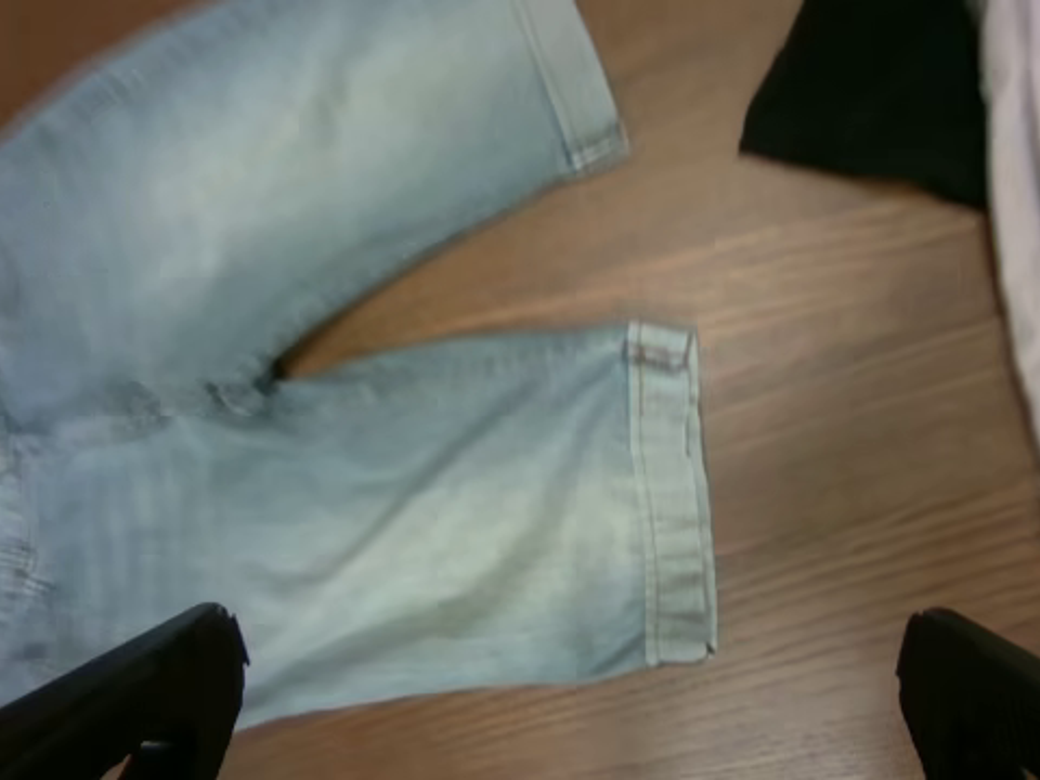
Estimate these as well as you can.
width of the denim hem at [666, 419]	3.7 centimetres
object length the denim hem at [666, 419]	18.4 centimetres
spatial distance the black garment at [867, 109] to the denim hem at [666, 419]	19.1 centimetres
